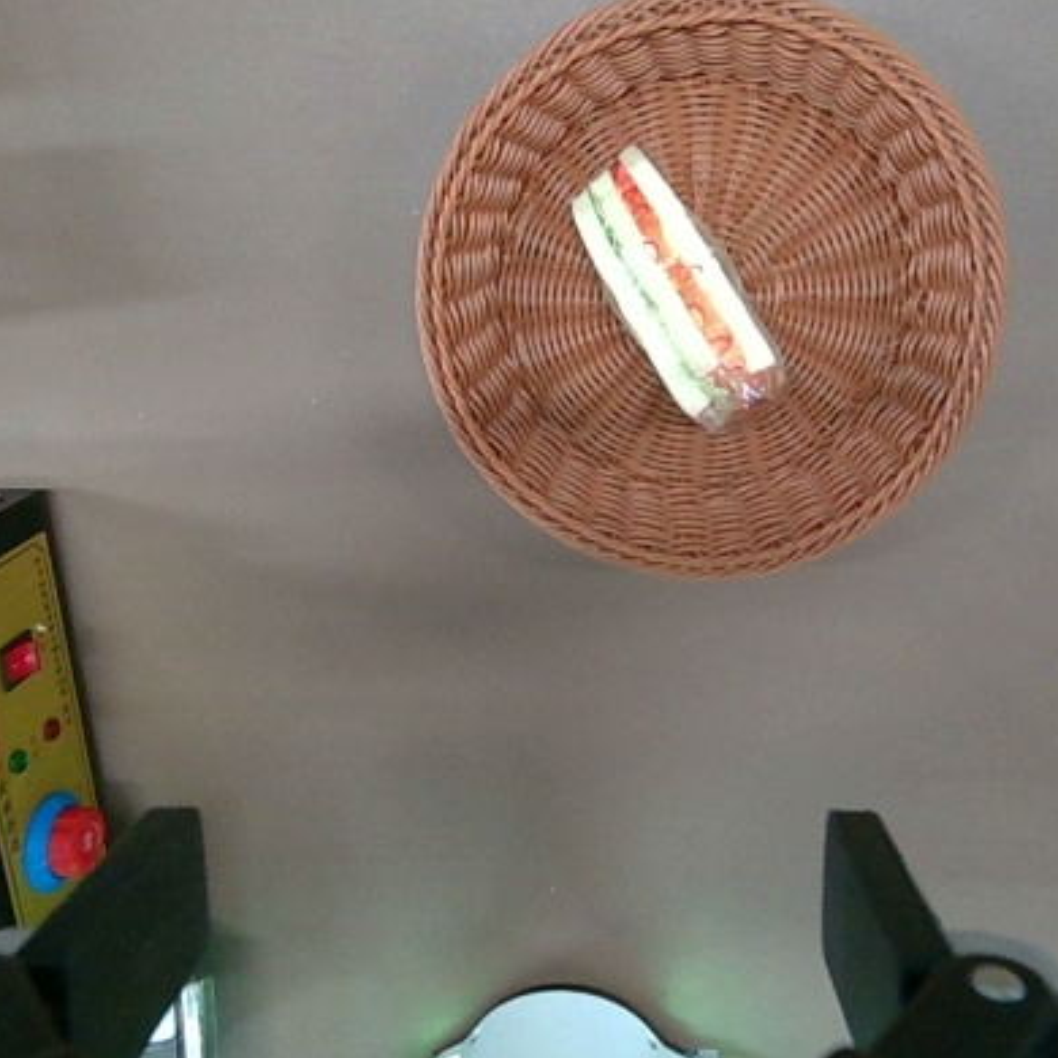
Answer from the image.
Q1. Could a hand that only just wraps around the sandwich manage to wrap around the basket at pixel (516, 405)? Format: JSON
A1. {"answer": "no"}

Q2. Would a sleeve tailored to the sandwich be too loose on the basket at pixel (516, 405)? Format: JSON
A2. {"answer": "no"}

